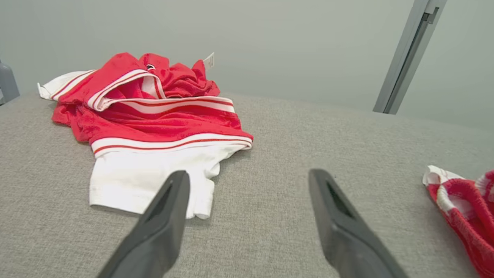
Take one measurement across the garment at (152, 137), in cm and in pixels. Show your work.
Actual size: about 15.9 cm
Edges: (95, 164), (231, 101)
Apparent size = sqrt((231 - 95)^2 + (164 - 101)^2) = 150 px
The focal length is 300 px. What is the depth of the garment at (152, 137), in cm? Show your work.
Depth = focal length * actual size / apparent size = 300 * 15.9 / 150 = 31.8 cm
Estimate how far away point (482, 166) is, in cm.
34.3
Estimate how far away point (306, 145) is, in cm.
33.5
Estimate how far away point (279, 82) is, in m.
0.73
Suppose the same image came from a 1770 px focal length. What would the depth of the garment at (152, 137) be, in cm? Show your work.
Depth = focal length * actual size / apparent size = 1770 * 15.9 / 150 = 187.6 cm
